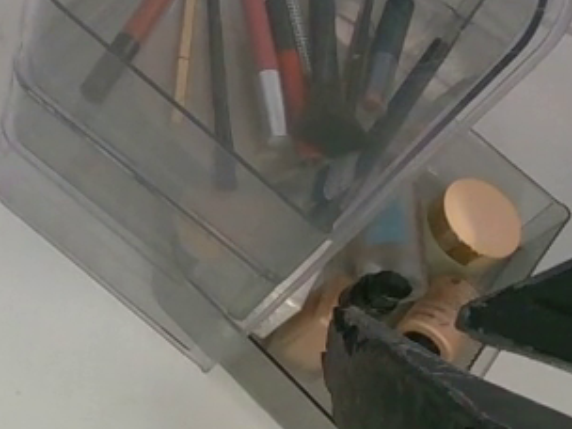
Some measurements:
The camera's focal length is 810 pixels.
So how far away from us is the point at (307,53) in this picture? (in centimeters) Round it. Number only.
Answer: 29
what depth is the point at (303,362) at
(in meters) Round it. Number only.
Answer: 0.46
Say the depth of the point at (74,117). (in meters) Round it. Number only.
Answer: 0.37
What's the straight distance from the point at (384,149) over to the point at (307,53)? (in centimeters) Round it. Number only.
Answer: 4
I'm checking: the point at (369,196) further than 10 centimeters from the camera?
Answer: Yes.
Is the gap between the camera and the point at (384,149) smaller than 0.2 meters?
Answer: No.
